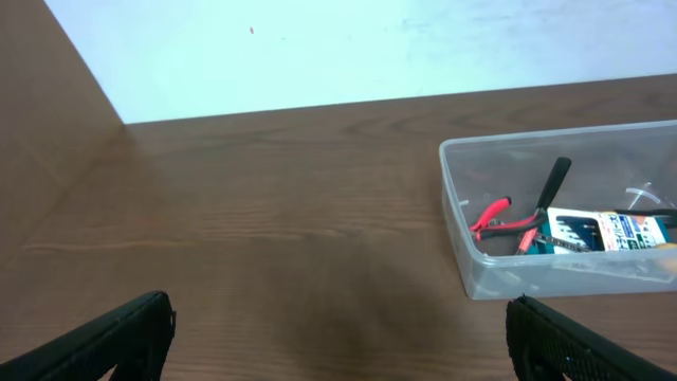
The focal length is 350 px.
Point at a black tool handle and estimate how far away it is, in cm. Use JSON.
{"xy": [561, 168], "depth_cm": 42.5}
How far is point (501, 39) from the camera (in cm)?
62.6
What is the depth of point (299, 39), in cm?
63.9
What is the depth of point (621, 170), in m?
0.470
